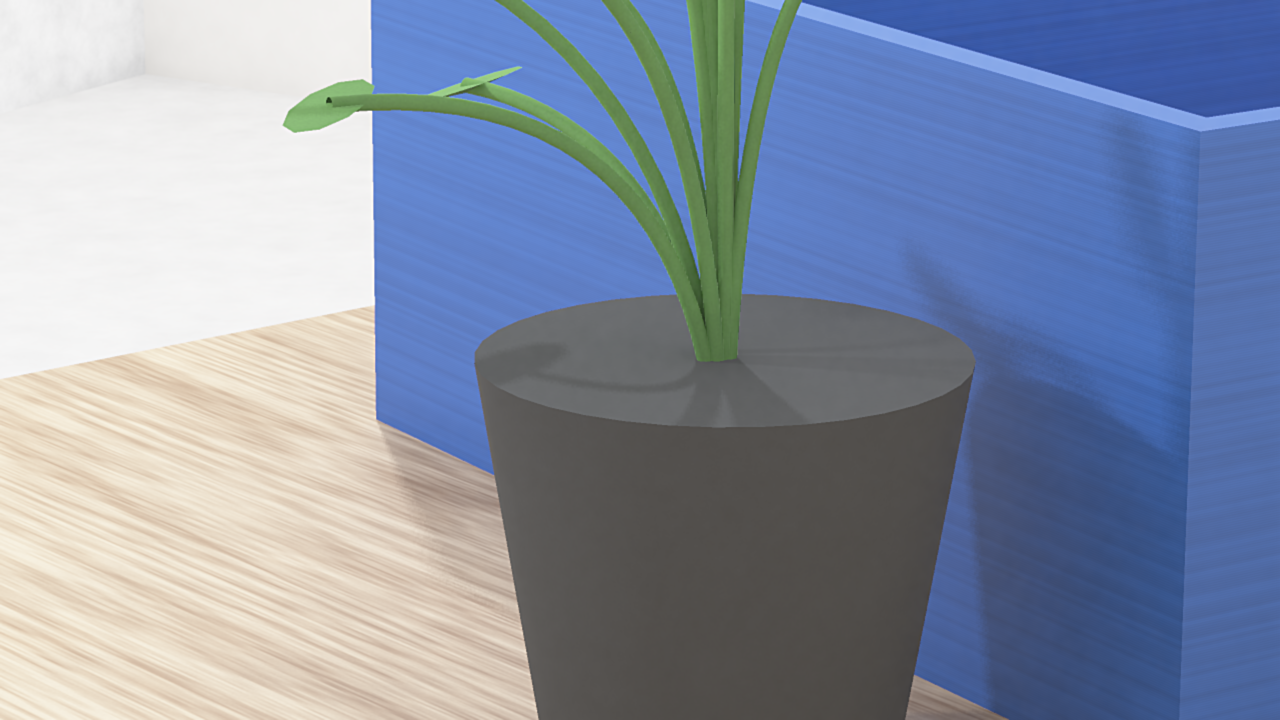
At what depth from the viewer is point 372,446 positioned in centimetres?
143.8

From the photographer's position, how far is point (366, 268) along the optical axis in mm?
4320

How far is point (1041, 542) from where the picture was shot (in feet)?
3.858

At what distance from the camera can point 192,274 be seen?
169.15 inches

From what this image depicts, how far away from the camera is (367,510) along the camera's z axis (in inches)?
54.06

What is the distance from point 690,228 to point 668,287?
0.023 m

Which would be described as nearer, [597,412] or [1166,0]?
[597,412]

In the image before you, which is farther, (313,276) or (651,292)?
(313,276)

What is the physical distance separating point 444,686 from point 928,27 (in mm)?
401

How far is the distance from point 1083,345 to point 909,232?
75 millimetres

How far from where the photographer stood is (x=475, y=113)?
107.5 cm

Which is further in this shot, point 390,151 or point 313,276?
point 313,276

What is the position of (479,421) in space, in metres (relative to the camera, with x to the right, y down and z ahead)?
(-0.049, 0.019, 1.411)

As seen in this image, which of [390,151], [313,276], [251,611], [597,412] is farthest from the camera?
[313,276]

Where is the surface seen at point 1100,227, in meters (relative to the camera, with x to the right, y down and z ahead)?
(0.114, -0.033, 1.136)

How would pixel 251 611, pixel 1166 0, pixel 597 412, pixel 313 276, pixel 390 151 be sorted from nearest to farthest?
pixel 597 412, pixel 251 611, pixel 390 151, pixel 1166 0, pixel 313 276

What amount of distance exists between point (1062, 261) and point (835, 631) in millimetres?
120

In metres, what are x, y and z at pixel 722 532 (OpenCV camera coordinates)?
(0.019, 0.040, 1.078)

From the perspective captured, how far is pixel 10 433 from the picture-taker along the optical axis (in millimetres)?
1450

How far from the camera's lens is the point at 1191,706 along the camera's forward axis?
1.139 meters

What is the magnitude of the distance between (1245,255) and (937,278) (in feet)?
0.353

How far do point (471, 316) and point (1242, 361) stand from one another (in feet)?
1.136

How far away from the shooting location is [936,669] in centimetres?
122.4
